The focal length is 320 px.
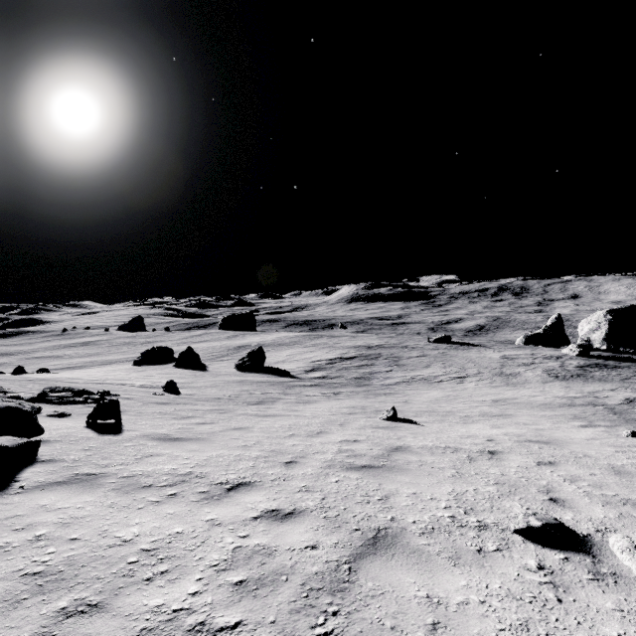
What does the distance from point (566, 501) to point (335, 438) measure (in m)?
4.60

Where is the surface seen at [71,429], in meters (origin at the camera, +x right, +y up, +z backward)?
(-5.26, -2.38, -6.77)

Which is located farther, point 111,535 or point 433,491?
point 433,491

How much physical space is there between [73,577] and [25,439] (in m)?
4.77

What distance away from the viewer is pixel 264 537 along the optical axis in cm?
320

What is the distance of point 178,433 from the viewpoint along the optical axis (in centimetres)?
739

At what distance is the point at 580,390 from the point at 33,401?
2513 centimetres

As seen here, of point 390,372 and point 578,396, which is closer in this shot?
point 578,396

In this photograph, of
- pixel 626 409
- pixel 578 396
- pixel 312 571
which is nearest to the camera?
pixel 312 571

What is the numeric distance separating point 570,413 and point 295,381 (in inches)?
602

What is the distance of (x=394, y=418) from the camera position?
1123 centimetres

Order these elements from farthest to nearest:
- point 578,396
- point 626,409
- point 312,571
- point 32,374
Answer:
point 32,374
point 578,396
point 626,409
point 312,571

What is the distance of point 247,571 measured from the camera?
8.66 feet

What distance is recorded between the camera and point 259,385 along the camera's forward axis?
20.2 m

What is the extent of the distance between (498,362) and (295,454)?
28.0m

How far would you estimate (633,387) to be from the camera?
18547 millimetres

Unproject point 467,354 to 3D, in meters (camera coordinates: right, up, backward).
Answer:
(16.08, -3.90, -34.19)

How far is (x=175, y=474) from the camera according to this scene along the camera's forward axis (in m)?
4.85

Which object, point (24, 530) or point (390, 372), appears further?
point (390, 372)

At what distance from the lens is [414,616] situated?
2252 millimetres

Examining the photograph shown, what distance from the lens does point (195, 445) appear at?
257 inches

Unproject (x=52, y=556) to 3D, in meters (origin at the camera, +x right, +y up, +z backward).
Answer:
(-2.26, -2.02, -2.70)

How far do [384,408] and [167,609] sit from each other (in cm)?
1242
